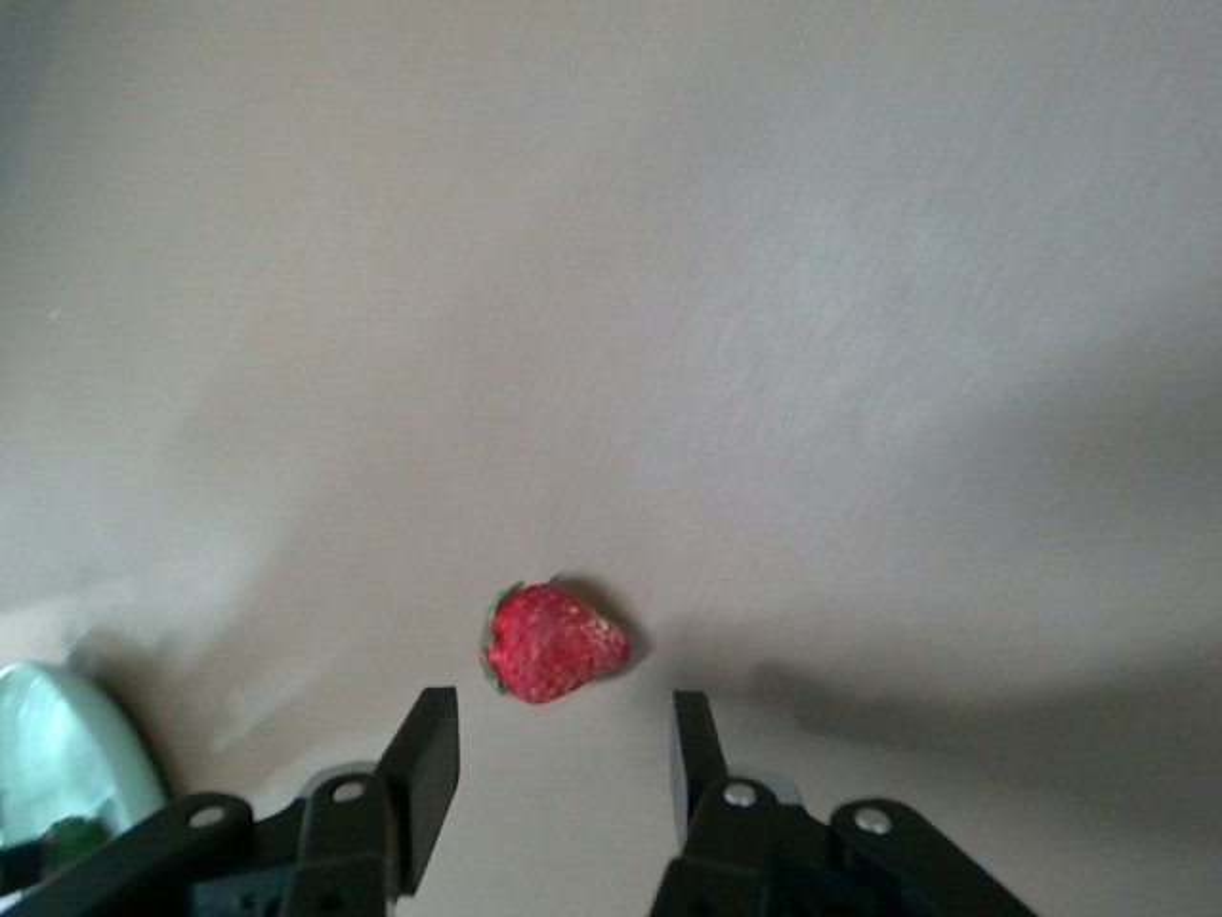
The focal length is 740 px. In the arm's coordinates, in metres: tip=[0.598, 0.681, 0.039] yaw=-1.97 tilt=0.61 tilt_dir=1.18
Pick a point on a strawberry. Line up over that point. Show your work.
Strawberry: pixel (545, 644)
Spot straight below the gripper: (664, 667)
Gap right in the picture ≈ -0.020 m
Gap up in the picture ≈ 0.010 m
Picture right, in the arm's axes = (cos(yaw), sin(yaw)) = (cos(-1.97), sin(-1.97)) = (-0.389, -0.921)
Picture up, in the arm's axes = (-sin(yaw), cos(yaw)) = (0.921, -0.389)
Move = gap right * picture right + gap up * picture up = -0.020 * (-0.389, -0.921) + 0.010 * (0.921, -0.389) = (0.017, 0.015) m
Goal = tip + move = (0.598, 0.681) + (0.017, 0.015) = (0.615, 0.696) m
Distance to move = sqrt(0.017^2 + 0.015^2) = 0.023 m
Lined up to begin with (within 0.02 m)? 0.023 >= 0.02, so no
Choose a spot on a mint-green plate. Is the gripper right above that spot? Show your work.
Mint-green plate: pixel (73, 759)
Spot straight below the gripper: (664, 667)
Gap right in the picture ≈ -0.340 m
Gap up in the picture ≈ -0.116 m
Picture right, in the arm's axes = (cos(yaw), sin(yaw)) = (cos(-1.97), sin(-1.97)) = (-0.389, -0.921)
Picture up, in the arm's axes = (-sin(yaw), cos(yaw)) = (0.921, -0.389)
Move = gap right * picture right + gap up * picture up = -0.340 * (-0.389, -0.921) + (-0.116) * (0.921, -0.389) = (0.025, 0.358) m
Goal = tip + move = (0.598, 0.681) + (0.025, 0.358) = (0.623, 1.039) m
Distance to move = sqrt(0.025^2 + 0.358^2) = 0.359 m
Lined up (within 0.02 m)? 0.359 >= 0.02, so no
